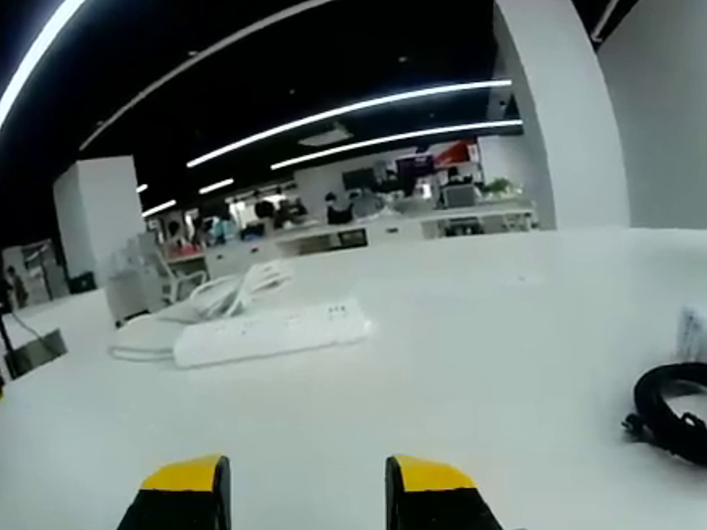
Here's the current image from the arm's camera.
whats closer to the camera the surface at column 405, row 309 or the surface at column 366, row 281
the surface at column 405, row 309
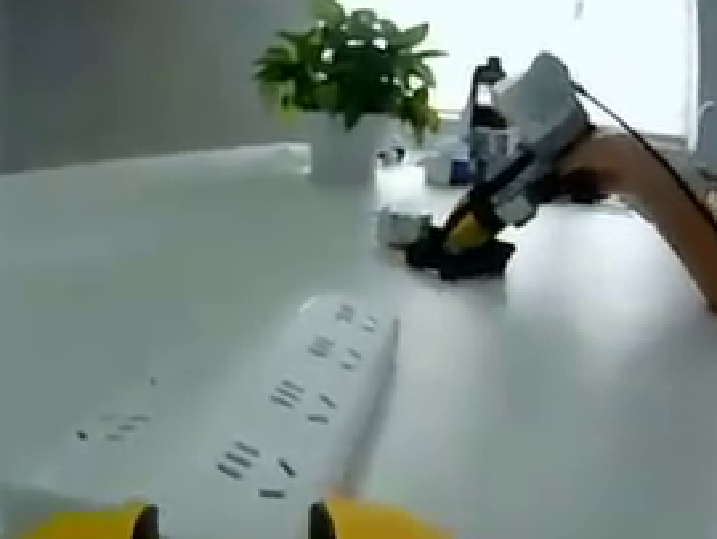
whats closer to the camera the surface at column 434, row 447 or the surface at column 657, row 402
the surface at column 434, row 447
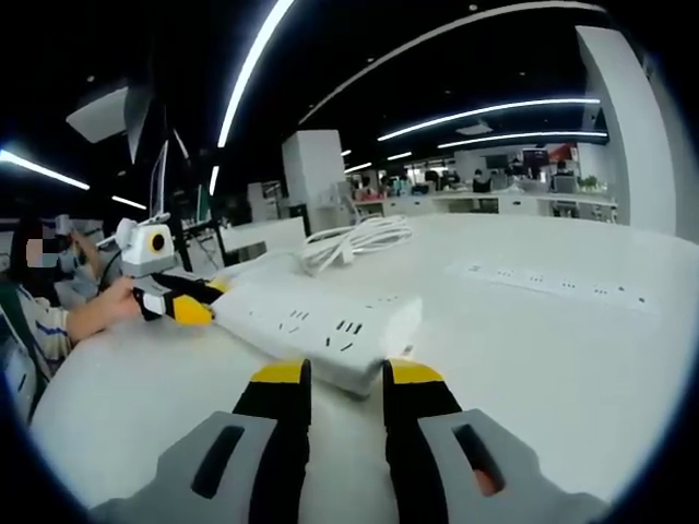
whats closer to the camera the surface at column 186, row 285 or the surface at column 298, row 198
the surface at column 186, row 285
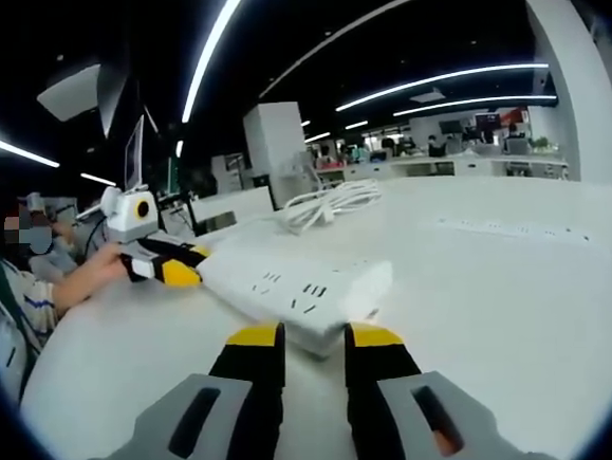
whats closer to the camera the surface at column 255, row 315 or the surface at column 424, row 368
the surface at column 424, row 368
